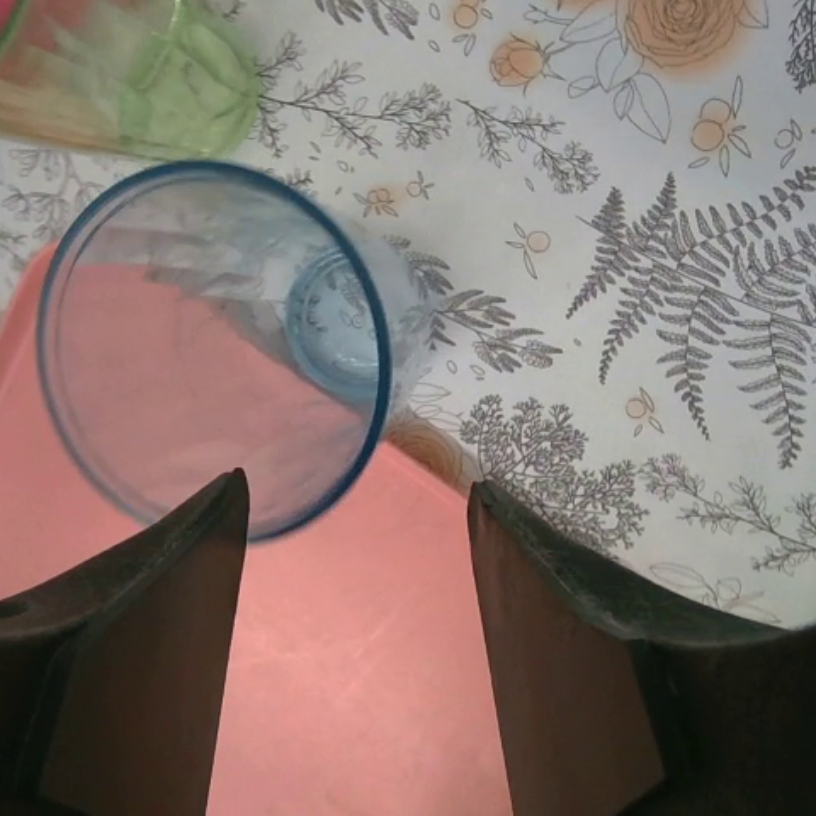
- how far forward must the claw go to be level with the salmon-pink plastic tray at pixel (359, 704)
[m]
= 0.009
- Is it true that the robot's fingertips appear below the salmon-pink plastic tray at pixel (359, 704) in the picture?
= no
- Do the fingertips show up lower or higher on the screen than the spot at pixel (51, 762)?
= higher
